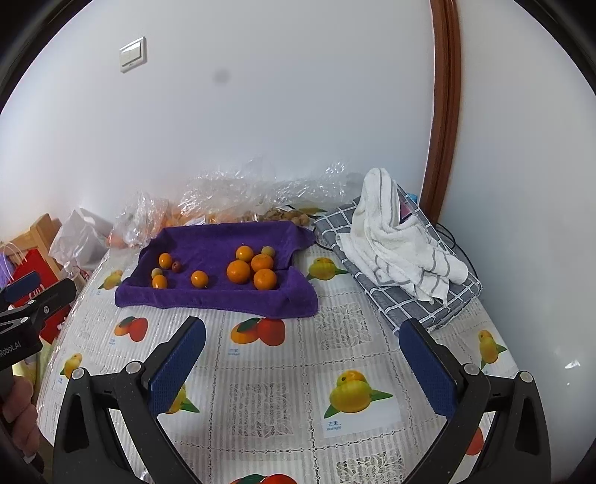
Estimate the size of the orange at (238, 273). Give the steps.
Physical span: about 4.1 cm
Endpoints: (238, 260), (238, 283)
Span in the image = 283 - 260 = 23 px
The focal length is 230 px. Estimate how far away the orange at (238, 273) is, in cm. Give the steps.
Distance = focal length * physical span / span in the image = 230 * 4.1 / 23 = 41.0 cm
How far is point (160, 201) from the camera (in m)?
0.521
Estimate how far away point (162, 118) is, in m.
0.439
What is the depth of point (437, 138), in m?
0.478
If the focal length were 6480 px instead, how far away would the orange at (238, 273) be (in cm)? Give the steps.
Distance = focal length * physical span / span in the image = 6480 * 4.1 / 23 = 1155.1 cm
